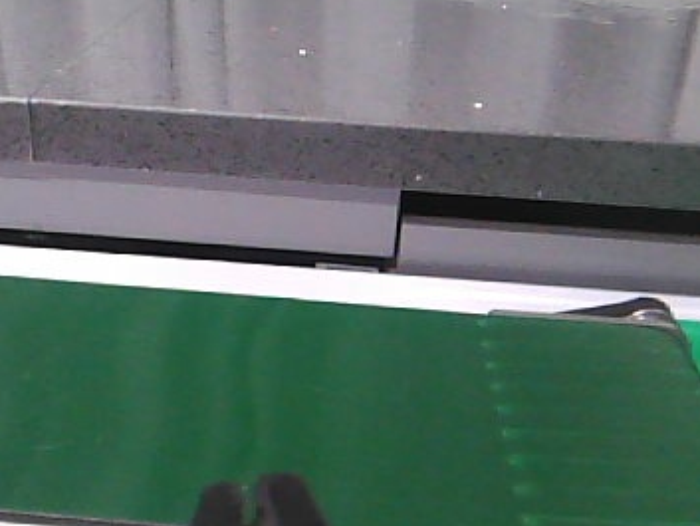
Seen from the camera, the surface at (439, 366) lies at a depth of 37.1 cm.
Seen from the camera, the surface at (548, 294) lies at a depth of 59.7 cm.
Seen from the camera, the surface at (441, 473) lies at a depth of 31.3 cm.
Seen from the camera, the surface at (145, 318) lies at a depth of 38.5 cm.
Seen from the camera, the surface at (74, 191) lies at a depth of 58.8 cm.
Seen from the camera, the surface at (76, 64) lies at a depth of 62.8 cm.
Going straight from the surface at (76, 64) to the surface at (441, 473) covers 42.5 cm.
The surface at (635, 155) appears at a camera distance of 56.3 cm.
